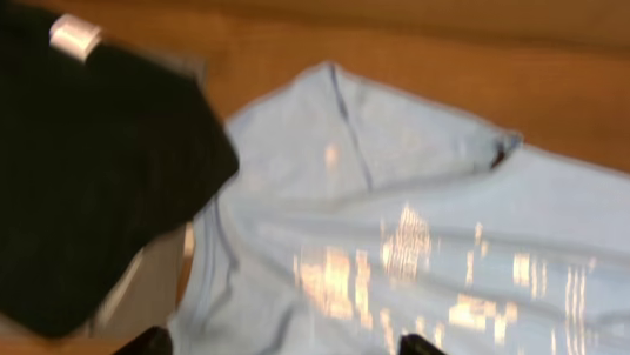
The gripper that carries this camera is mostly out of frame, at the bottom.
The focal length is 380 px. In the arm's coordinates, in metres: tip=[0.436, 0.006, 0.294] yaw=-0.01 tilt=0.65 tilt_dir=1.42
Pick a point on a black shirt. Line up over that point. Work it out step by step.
Black shirt: pixel (39, 165)
Going straight down, the gripper lands at: (253, 301)
Error right in the image ≈ -0.149 m
Error up in the image ≈ 0.094 m
Image right, in the arm's axes = (cos(yaw), sin(yaw)) = (cos(-0.01), sin(-0.01)) = (1.000, -0.010)
Image up, in the arm's axes = (-sin(yaw), cos(yaw)) = (0.010, 1.000)
Move = error right · image right + error up · image up = -0.149 · (1.000, -0.010) + 0.094 · (0.010, 1.000) = (-0.148, 0.095) m
Goal = tip + move = (0.436, 0.006) + (-0.148, 0.095) = (0.288, 0.101) m
Length of the move = √((-0.148)² + 0.095²) = 0.176 m
Lined up to begin with (within 0.02 m)? 0.176 ≥ 0.02, so no
